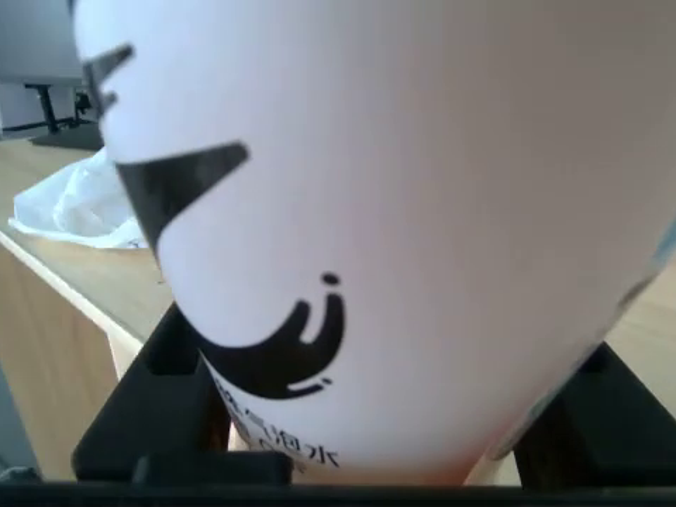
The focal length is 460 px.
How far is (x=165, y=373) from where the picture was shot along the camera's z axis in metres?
0.083

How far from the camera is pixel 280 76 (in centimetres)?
4.2

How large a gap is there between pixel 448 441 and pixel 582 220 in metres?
0.039

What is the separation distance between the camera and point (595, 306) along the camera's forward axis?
0.059 meters

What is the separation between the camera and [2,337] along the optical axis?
0.989 m

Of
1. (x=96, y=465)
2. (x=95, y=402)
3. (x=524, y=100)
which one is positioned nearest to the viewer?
(x=524, y=100)

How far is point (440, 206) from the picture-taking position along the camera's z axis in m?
0.047

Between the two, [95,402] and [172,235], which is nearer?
[172,235]

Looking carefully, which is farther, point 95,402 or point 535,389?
point 95,402

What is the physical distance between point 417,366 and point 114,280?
0.387 metres

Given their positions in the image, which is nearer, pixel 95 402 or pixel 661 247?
pixel 661 247

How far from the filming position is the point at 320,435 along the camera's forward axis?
70mm

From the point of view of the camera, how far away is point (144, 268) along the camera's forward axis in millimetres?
415

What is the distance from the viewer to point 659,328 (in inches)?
13.16

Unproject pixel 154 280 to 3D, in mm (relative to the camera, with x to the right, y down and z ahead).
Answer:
(-156, 23, 394)

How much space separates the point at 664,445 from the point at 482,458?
0.026m

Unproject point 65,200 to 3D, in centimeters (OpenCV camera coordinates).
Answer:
(-29.3, -5.7, 49.5)

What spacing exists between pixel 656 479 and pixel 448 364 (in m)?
0.036

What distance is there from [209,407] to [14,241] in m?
0.493

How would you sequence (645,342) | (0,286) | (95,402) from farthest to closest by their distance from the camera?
1. (95,402)
2. (0,286)
3. (645,342)

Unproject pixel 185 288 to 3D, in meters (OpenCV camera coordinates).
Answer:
(-0.021, 0.005, 0.064)

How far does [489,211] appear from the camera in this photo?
48mm

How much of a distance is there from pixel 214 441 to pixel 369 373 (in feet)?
0.116
